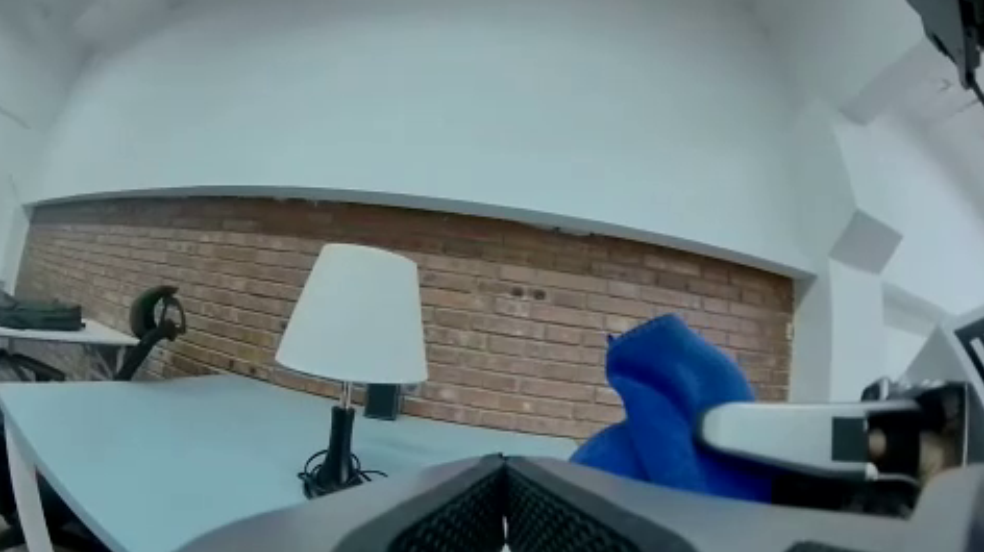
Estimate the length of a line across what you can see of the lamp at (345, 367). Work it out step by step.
Real size: about 16.1 cm
Edge pixels: (300, 372), (425, 360)
Size in the image = sqrt((425 - 300)^2 + (372 - 360)^2) = 126 px
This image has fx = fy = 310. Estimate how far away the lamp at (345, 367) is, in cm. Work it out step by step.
Depth = focal length * real size / size in the image = 310 * 16.1 / 126 = 39.6 cm
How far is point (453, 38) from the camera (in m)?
1.02
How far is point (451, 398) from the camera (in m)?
0.95
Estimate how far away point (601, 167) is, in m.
0.94
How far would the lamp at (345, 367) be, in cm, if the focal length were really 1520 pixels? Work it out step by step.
Depth = focal length * real size / size in the image = 1520 * 16.1 / 126 = 194.2 cm
